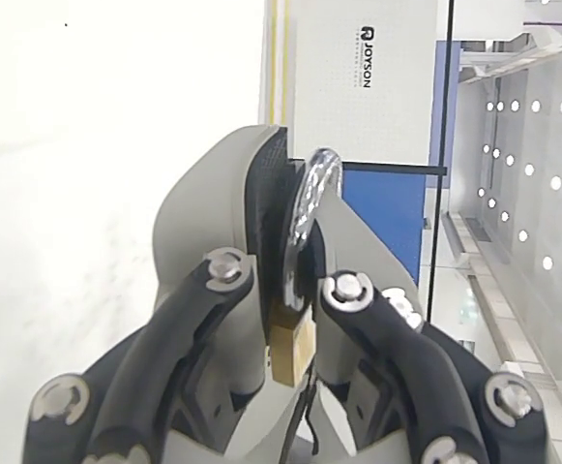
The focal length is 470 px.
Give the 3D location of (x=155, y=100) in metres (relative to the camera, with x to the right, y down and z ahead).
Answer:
(-0.102, -0.106, 0.368)

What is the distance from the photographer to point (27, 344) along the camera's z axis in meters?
0.28

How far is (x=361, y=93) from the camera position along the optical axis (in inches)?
113.66

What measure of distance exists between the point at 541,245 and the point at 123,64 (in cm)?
665.2

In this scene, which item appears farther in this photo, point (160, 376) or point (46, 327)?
point (46, 327)

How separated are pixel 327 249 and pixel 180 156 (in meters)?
0.34

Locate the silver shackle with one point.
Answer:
(313, 200)

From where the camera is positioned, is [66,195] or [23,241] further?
[66,195]

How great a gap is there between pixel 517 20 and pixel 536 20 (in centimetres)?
24.1

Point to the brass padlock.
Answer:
(287, 348)

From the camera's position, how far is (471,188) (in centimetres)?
652.6

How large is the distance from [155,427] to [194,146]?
1.330 feet

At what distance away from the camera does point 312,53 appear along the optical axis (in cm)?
290.4

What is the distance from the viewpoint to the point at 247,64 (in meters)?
0.57

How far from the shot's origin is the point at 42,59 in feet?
0.80

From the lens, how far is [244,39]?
541 millimetres

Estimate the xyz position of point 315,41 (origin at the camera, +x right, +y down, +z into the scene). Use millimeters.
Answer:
(225, -1231, 2870)

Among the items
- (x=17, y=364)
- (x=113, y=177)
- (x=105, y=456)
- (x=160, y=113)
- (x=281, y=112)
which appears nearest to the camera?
(x=105, y=456)

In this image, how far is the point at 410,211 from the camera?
302.4 centimetres
